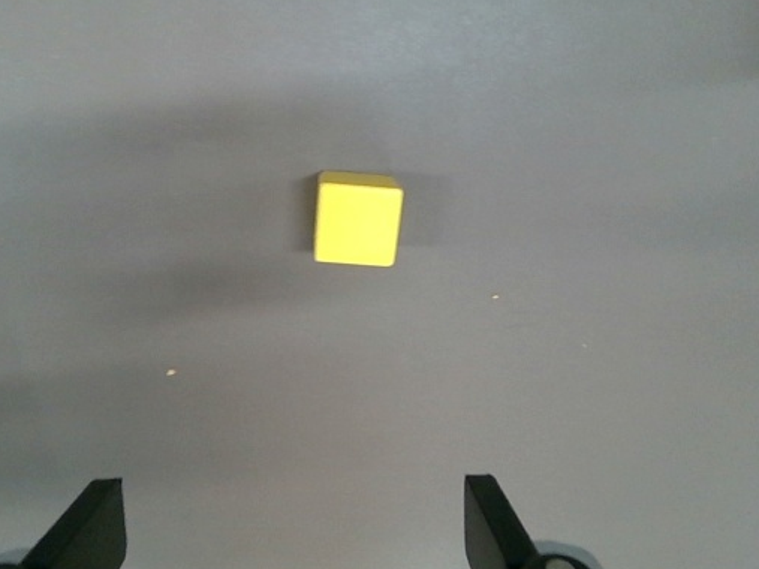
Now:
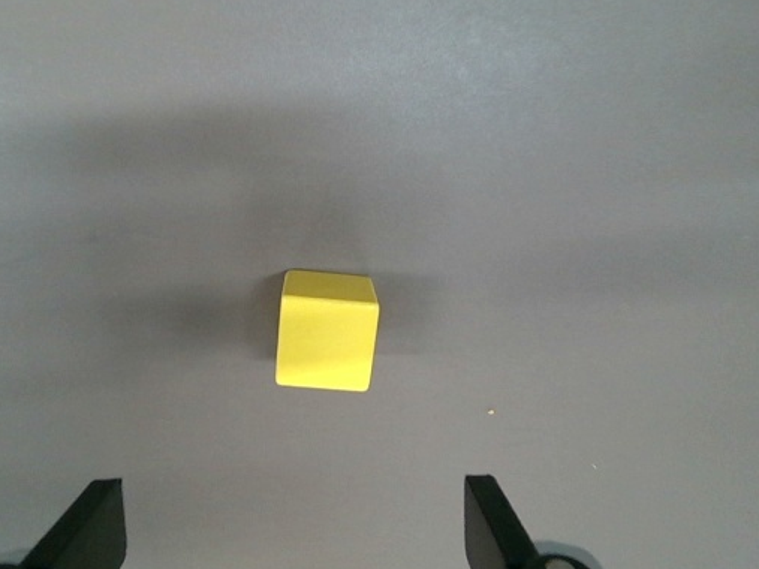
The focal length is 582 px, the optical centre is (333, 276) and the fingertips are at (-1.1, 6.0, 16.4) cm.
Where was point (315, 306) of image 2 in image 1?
[347, 191]
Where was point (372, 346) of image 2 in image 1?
[396, 227]
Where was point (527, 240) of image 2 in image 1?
[527, 143]
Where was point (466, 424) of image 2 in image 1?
[475, 307]
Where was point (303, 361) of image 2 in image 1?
[337, 240]
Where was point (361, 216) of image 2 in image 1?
[383, 123]
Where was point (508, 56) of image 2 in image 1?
out of view
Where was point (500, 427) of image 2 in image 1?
[505, 310]
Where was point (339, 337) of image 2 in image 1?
[368, 219]
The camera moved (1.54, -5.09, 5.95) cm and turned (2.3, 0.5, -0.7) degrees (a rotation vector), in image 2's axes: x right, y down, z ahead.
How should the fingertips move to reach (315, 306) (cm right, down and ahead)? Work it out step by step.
Match in image 1: (347, 191)
Lens distortion: small
Corrected for the turn = (347, 191) rotated by (-2.3, -0.5, 0.7) degrees = (343, 215)
Parallax in y = 215 - 306 = -91 px
Pixels from centre = 215 - 276 = -61 px
Depth = (focal length * move down - pixels from centre * move ahead) / parallax = (582 * (-5.09) - (-61) * 5.95) / (-91) = (-2962.38 - (-362.95)) / (-91) = -2599.43 / (-91) = 28.6 cm
Right of the camera = (x - centre x) * depth / focal length = (315 - 333) * 28.6 / 582 = -0.9 cm
Down from the camera = (y - centre y) * depth / focal length = (306 - 276) * 28.6 / 582 = 1.5 cm
From the fingertips = (right, down, depth) - fingertips = (-0.9, 1.5, 28.6) - (-1.1, 6.0, 16.4) = (0.2, -4.5, 12.2) cm
Between the fingers? no
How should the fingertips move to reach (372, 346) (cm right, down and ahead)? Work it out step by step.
Match in image 1: (396, 227)
Lens distortion: small
Corrected for the turn = (396, 227) rotated by (-2.3, -0.5, 0.7) degrees = (391, 251)
Parallax in y = 251 - 346 = -95 px
Pixels from centre = 251 - 276 = -25 px
Depth = (focal length * move down - pixels from centre * move ahead) / parallax = (582 * (-5.09) - (-25) * 5.95) / (-95) = (-2962.38 - (-148.75)) / (-95) = -2813.63 / (-95) = 29.6 cm
Right of the camera = (x - centre x) * depth / focal length = (372 - 333) * 29.6 / 582 = 2.0 cm
Down from the camera = (y - centre y) * depth / focal length = (346 - 276) * 29.6 / 582 = 3.6 cm
From the fingertips = (right, down, depth) - fingertips = (2.0, 3.6, 29.6) - (-1.1, 6.0, 16.4) = (3.1, -2.4, 13.2) cm
Between the fingers? no
